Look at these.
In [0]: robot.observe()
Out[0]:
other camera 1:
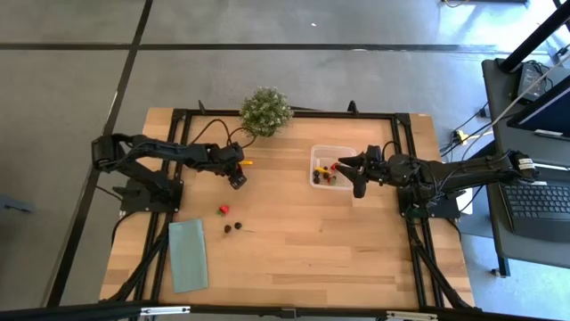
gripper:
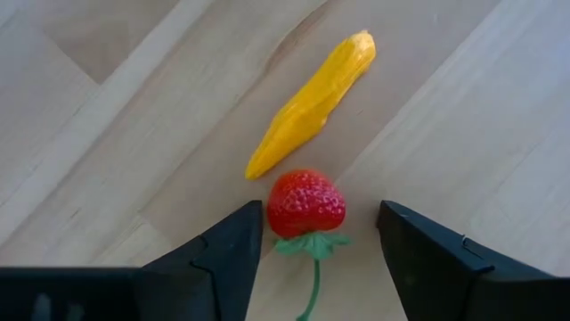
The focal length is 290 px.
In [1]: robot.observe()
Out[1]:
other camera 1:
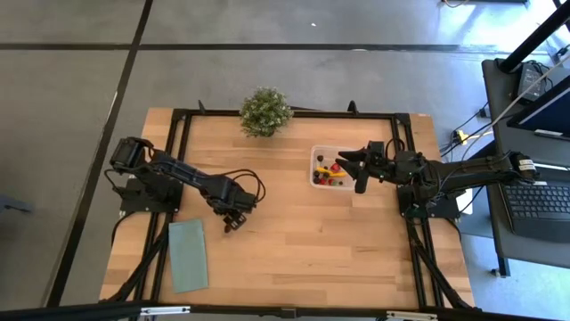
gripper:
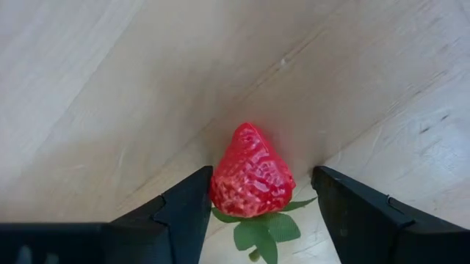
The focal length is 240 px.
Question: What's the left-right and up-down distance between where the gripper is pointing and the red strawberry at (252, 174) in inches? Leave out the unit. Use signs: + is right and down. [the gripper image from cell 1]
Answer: (-0.2, -0.5)

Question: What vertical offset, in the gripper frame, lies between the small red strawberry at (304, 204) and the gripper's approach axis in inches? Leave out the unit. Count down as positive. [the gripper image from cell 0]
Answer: -0.5

